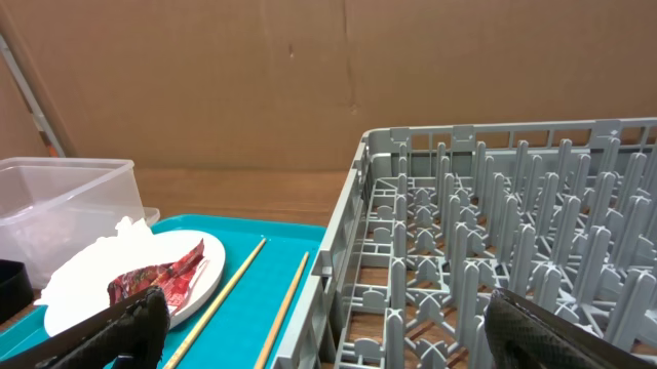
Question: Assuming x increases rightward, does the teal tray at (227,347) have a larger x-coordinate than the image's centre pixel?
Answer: No.

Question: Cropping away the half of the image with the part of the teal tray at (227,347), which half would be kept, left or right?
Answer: Right.

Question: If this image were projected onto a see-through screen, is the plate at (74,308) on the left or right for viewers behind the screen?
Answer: Right.

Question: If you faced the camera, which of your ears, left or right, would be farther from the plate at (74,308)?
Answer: Left.

